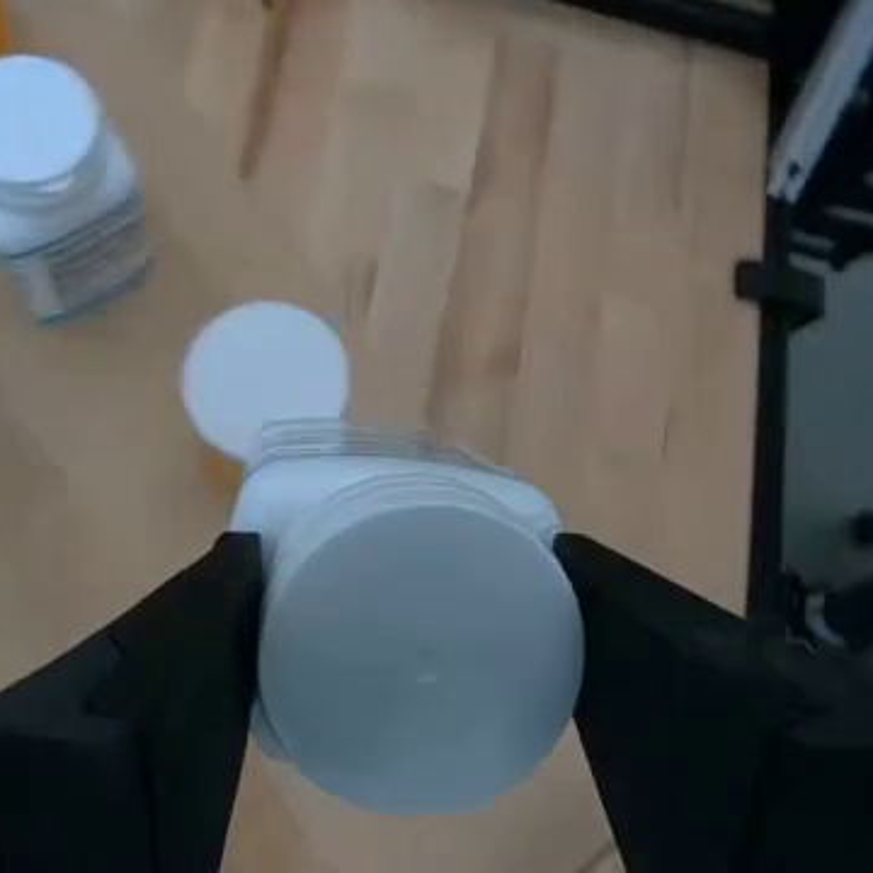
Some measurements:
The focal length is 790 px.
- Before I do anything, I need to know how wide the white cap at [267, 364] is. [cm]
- ~4.5 centimetres
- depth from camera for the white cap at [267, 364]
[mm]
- ~213 millimetres
